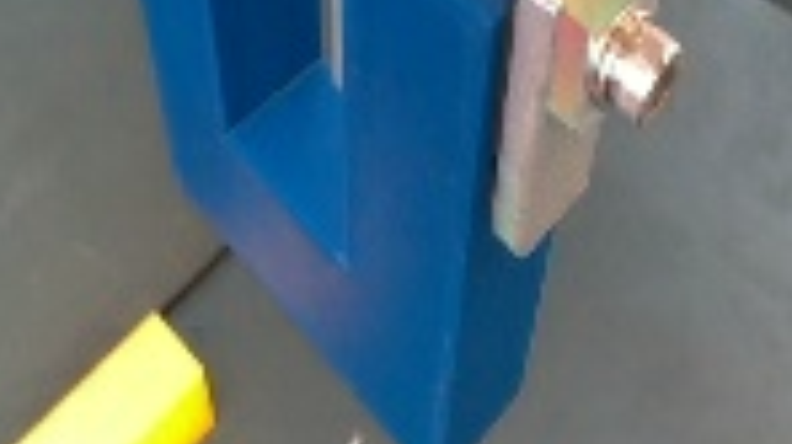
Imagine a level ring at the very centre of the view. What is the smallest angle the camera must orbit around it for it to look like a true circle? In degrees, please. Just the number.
43
